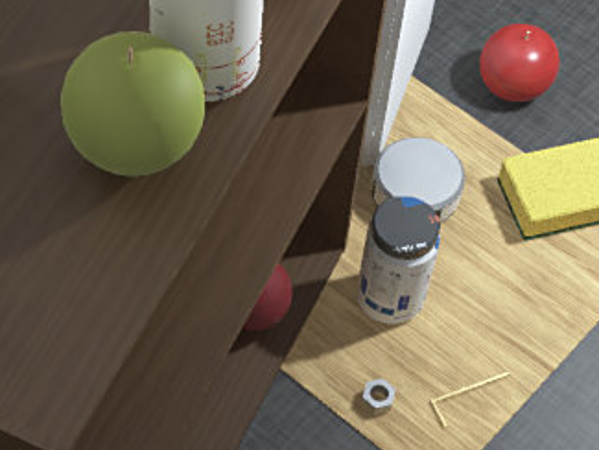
Question: For this image, determine the depth of the jar located at (399,259). Give it in metres. Number only.
Answer: 1.25

Question: The sponge located at (570,187) — depth? Give it in metres. Number only.
Answer: 1.39

Question: How far does pixel (596,220) lie from the point of view of this shot? Give it in metres. Number only.
Answer: 1.40

Question: At what distance from the camera does pixel (225,408) appear? Give it in metres. Number only.
Answer: 1.27

Question: From the viewpoint of this shot, is pixel (234,384) under 3 m away? (Y/N)
Answer: Y.

